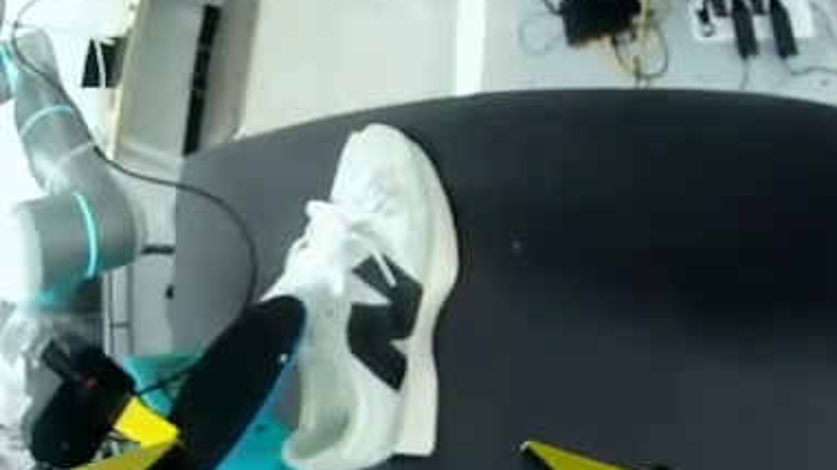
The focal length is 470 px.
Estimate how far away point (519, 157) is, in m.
0.314
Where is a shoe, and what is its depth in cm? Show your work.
Position in the image: (374, 264)
Endpoints: (271, 288), (439, 311)
Apparent size = sqrt((439 - 271)^2 + (311 - 288)^2) = 170 px
Real size: about 13.3 cm
Depth = focal length * real size / apparent size = 470 * 13.3 / 170 = 36.8 cm
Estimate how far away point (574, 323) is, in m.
0.281
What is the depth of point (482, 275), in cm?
34.4
